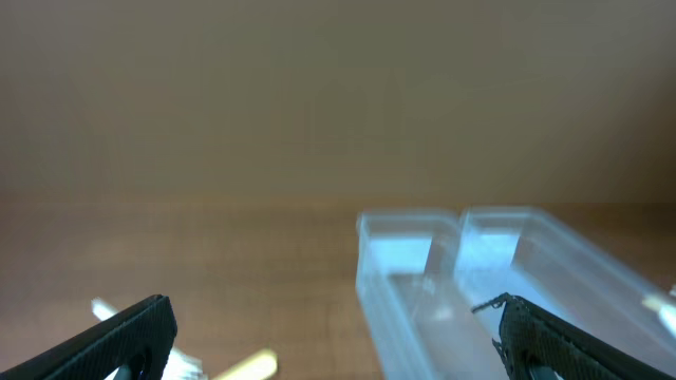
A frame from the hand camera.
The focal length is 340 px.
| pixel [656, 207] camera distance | 80 cm. |
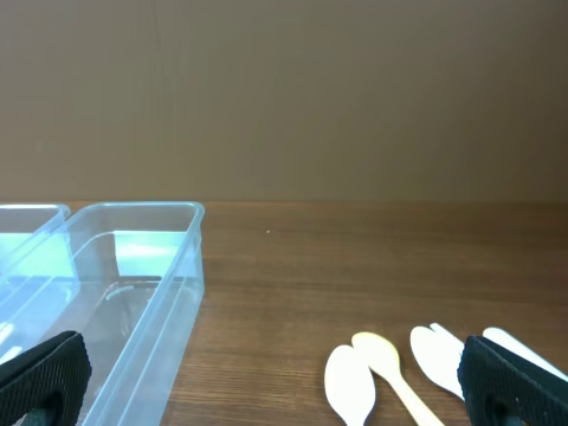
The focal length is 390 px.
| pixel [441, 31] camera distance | 50 cm. |
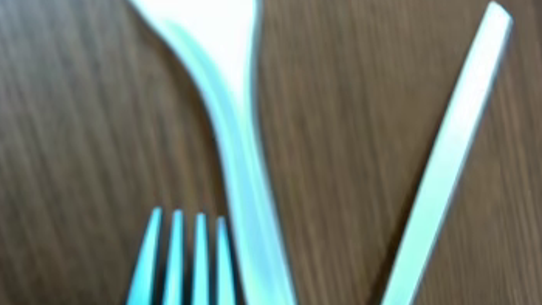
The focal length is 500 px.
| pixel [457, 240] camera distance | 14 cm. |
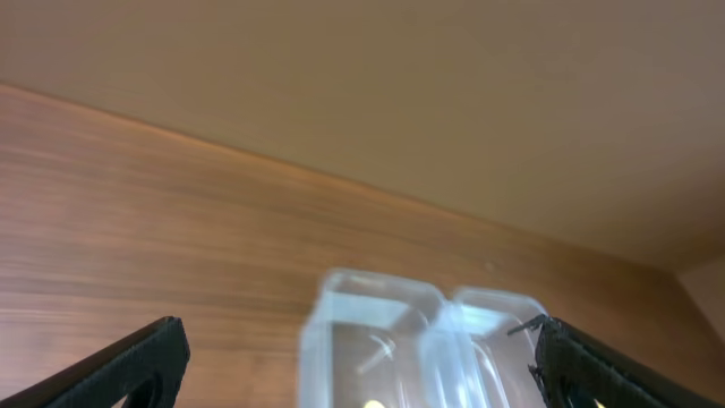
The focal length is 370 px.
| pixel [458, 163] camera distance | 56 cm. |
